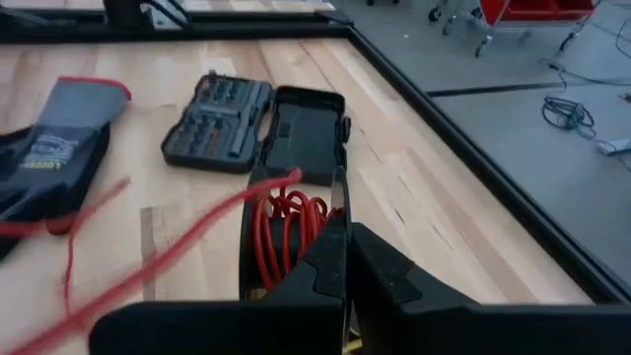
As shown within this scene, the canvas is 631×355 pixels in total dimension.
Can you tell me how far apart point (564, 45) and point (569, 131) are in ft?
5.42

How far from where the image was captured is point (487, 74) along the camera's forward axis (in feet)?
8.04

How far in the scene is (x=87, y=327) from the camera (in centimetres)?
21.1

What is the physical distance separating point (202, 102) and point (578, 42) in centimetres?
430.1

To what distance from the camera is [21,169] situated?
0.27m

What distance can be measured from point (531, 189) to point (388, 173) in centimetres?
159.8

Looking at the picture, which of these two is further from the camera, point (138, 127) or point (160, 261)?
point (138, 127)

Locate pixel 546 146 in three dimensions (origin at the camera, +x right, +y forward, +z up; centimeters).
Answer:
(137.5, 189.3, 19.6)

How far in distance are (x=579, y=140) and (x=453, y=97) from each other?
2.673 feet

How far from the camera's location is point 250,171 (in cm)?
32.8

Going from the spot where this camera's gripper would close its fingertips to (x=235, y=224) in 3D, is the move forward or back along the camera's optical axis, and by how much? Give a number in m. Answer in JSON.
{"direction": "forward", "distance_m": 0.175}

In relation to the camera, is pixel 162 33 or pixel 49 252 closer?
pixel 49 252

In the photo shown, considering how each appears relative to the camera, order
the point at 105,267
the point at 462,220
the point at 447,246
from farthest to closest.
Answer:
the point at 462,220, the point at 447,246, the point at 105,267

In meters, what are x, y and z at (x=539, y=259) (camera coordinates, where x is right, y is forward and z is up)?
(0.216, 0.306, -0.078)

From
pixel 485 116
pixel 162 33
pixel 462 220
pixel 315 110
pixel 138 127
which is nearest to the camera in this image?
pixel 462 220

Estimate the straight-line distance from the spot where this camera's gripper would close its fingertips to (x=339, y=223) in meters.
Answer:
0.009

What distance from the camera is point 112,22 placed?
0.46 metres

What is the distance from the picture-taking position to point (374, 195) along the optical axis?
13.12 inches

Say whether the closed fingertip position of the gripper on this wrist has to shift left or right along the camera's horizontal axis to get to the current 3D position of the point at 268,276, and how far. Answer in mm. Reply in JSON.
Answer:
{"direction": "left", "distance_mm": 27}

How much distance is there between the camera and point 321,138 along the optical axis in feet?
1.24

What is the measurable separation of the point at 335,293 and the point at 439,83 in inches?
95.63

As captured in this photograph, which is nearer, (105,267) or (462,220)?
(105,267)

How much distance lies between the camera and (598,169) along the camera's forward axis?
5.914 ft

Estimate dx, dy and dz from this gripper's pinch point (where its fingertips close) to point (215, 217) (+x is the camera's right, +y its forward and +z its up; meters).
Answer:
(-0.102, 0.177, -0.016)

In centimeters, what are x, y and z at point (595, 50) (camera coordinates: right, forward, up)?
(283.5, 321.3, 130.5)

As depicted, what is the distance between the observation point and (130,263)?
245mm

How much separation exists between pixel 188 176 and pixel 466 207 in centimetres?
29.0
